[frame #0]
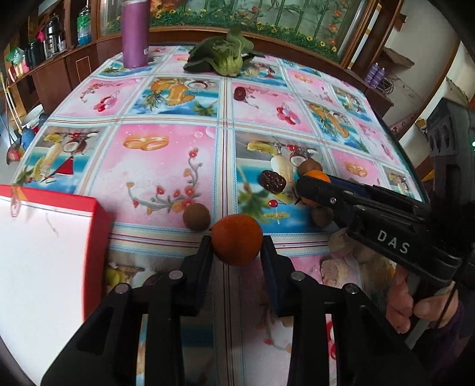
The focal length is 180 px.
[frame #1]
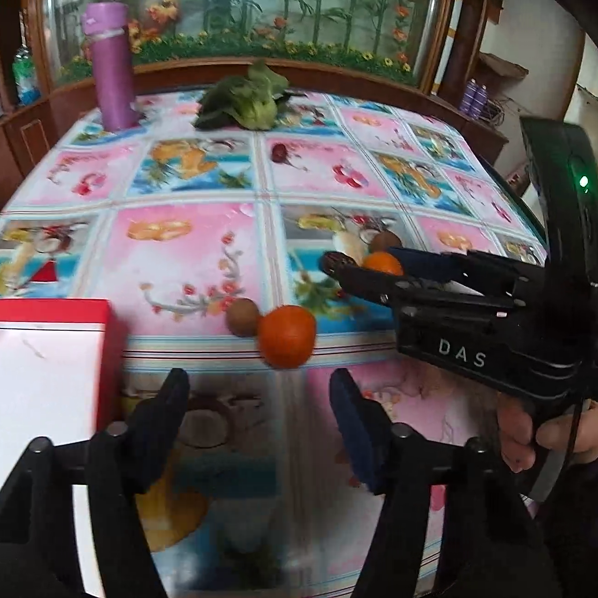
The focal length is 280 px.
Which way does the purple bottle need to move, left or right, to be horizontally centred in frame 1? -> right
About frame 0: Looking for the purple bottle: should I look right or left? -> right
